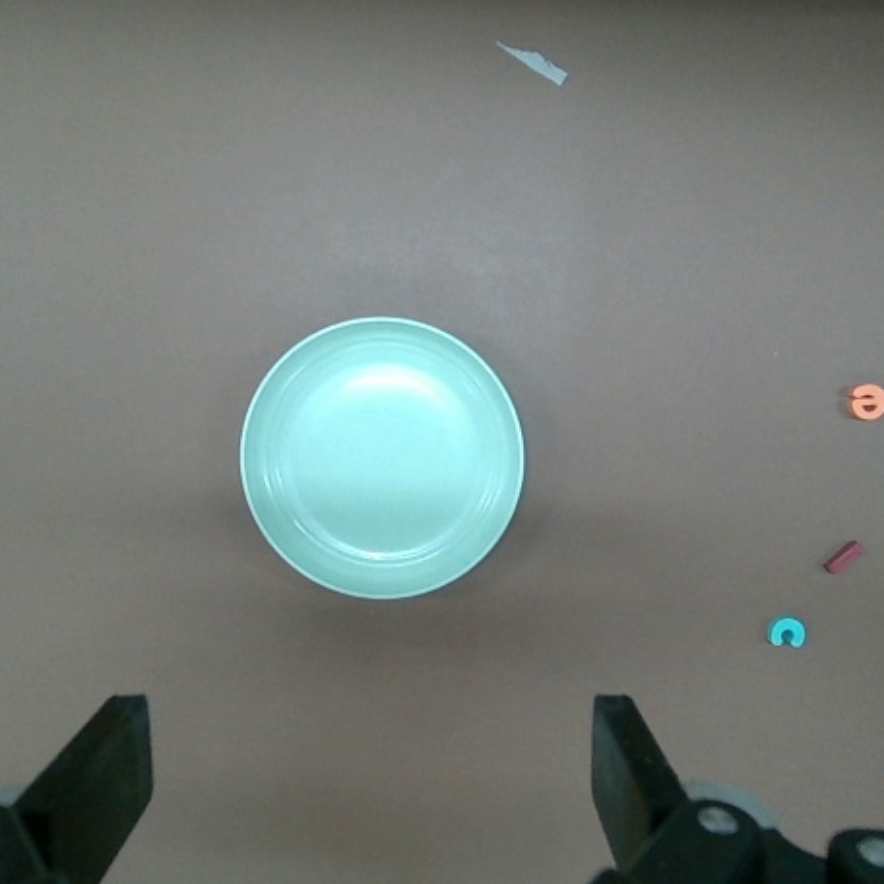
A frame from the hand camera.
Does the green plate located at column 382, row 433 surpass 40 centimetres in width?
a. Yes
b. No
b.
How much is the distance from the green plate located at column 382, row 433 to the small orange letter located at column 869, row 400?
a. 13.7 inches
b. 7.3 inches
a.
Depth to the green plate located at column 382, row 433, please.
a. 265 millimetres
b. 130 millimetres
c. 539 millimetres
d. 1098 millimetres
c.
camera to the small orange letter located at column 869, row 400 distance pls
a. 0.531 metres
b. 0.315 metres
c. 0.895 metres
a.
